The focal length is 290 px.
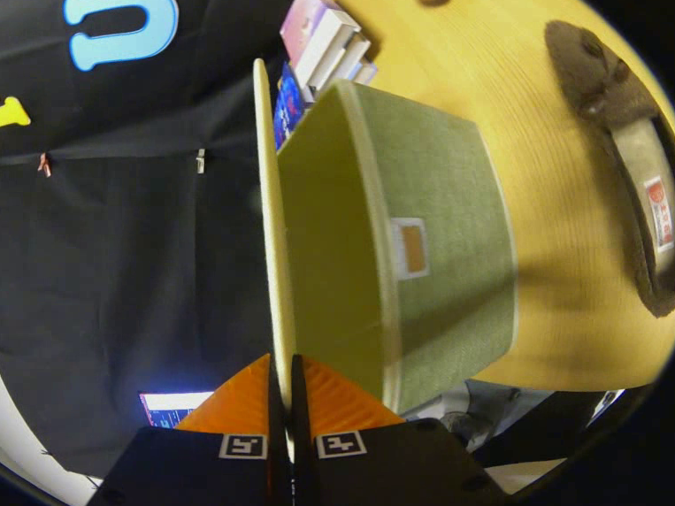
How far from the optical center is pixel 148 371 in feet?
2.66

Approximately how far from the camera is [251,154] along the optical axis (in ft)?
3.19

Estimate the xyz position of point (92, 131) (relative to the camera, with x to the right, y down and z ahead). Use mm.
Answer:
(-830, -488, 651)

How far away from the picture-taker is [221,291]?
0.95m

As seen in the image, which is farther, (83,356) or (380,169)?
(83,356)

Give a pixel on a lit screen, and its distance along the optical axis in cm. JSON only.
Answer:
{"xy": [172, 405], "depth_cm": 73.3}

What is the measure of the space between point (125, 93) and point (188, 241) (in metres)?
0.63

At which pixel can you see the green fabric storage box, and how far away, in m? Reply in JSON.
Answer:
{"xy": [446, 246], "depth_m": 0.191}

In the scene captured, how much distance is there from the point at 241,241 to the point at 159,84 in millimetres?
675

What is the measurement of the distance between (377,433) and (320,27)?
1.598 feet

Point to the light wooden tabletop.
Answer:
(509, 87)

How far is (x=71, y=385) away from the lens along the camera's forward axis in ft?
2.10

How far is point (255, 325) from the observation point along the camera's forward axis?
0.99 meters

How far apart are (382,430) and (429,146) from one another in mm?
204

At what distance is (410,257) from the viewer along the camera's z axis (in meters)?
0.17

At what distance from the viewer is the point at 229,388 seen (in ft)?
0.32

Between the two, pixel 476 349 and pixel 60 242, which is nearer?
pixel 476 349

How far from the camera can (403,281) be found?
0.17 meters

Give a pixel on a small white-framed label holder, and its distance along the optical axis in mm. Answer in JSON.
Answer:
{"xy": [410, 249], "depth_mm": 171}

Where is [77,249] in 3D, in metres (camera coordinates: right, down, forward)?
(-0.921, 0.002, 0.734)

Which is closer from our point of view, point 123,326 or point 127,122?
point 127,122
